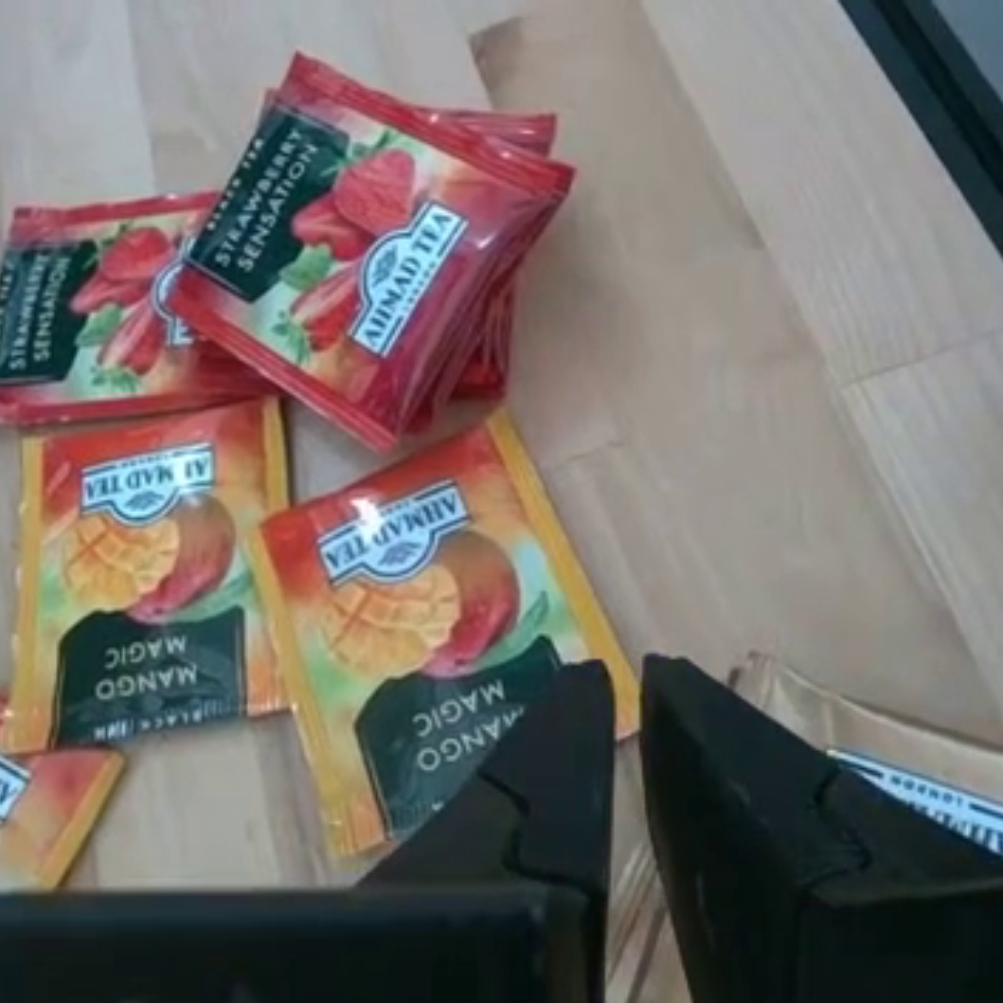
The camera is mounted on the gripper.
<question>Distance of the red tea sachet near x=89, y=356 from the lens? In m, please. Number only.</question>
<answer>0.226</answer>
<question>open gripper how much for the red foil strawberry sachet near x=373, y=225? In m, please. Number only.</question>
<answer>0.070</answer>
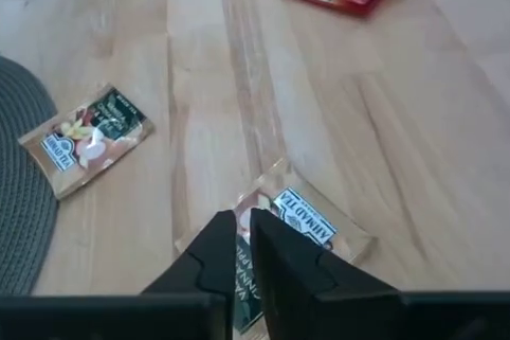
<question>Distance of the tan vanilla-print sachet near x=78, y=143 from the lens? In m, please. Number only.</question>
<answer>0.226</answer>
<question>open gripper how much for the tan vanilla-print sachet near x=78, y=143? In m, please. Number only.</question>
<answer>0.073</answer>
